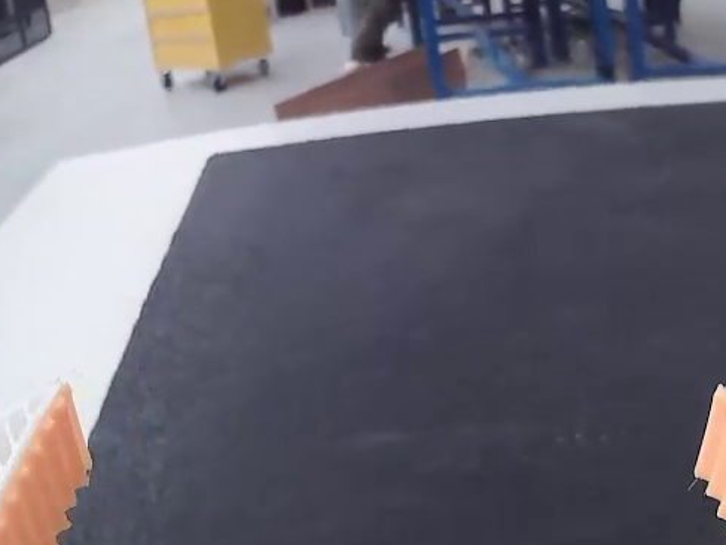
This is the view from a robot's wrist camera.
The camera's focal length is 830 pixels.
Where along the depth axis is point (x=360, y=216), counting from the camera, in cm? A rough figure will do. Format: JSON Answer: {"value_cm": 73}
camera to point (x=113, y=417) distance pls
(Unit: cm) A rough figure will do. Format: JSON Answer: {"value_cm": 49}
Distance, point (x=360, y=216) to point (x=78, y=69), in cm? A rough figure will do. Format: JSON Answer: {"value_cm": 634}
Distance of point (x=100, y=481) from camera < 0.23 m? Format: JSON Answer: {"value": false}
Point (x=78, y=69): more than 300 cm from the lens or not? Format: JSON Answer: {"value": true}
